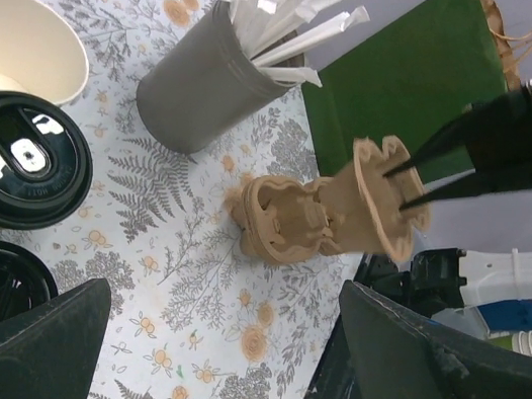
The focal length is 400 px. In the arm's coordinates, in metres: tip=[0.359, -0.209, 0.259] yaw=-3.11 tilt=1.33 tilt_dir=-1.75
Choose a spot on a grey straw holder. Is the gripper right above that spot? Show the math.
Grey straw holder: pixel (206, 86)
Where the gripper would land: (38, 344)
Offset right in the picture ≈ 0.079 m
Offset up in the picture ≈ 0.233 m
Picture right, in the arm's axes = (cos(yaw), sin(yaw)) = (cos(-3.11), sin(-3.11)) = (-1.000, -0.032)
Picture up, in the arm's axes = (-sin(yaw), cos(yaw)) = (0.032, -1.000)
Move = offset right × picture right + offset up × picture up = 0.079 × (-1.000, -0.032) + 0.233 × (0.032, -1.000) = (-0.072, -0.236) m
New position = tip + move = (0.359, -0.209) + (-0.072, -0.236) = (0.287, -0.445) m
Length of the move = √((-0.072)² + (-0.236)²) = 0.247 m
Lined up (within 0.02 m)? 0.247 ≥ 0.02, so no
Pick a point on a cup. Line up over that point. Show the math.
Cup: pixel (15, 46)
Where the gripper would land: (38, 344)
Offset right in the picture ≈ -0.072 m
Offset up in the picture ≈ 0.220 m
Picture right, in the arm's axes = (cos(yaw), sin(yaw)) = (cos(-3.11), sin(-3.11)) = (-1.000, -0.032)
Picture up, in the arm's axes = (-sin(yaw), cos(yaw)) = (0.032, -1.000)
Move = offset right × picture right + offset up × picture up = -0.072 × (-1.000, -0.032) + 0.220 × (0.032, -1.000) = (0.079, -0.218) m
New position = tip + move = (0.359, -0.209) + (0.079, -0.218) = (0.438, -0.427) m
Length of the move = √(0.079² + (-0.218)²) = 0.232 m
Lined up before the move (within 0.02 m)? 0.232 ≥ 0.02, so no
